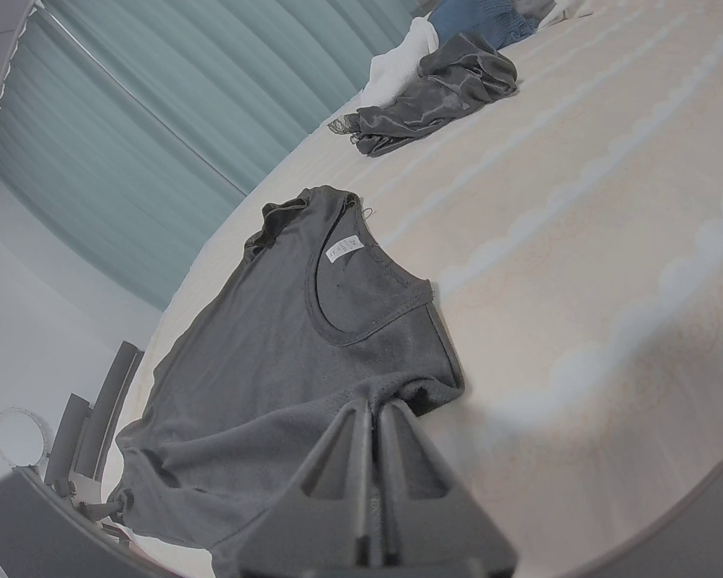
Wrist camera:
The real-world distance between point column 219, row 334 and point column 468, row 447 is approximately 334 mm.
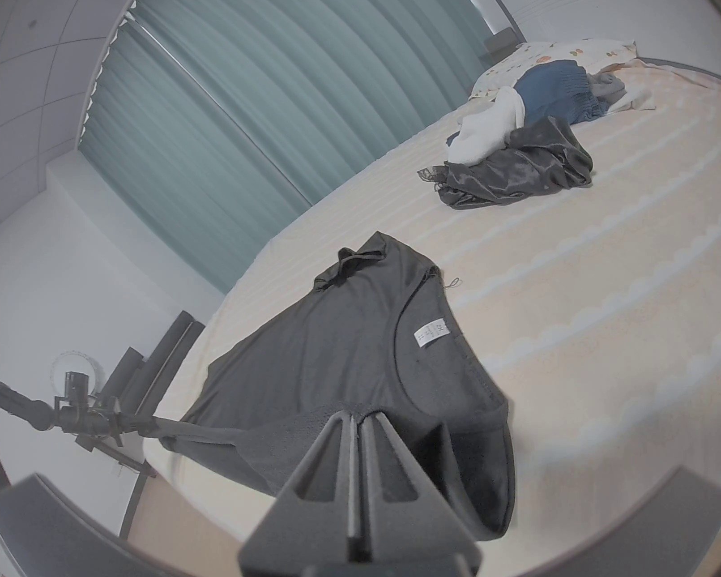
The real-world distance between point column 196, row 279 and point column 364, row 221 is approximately 2456 mm.
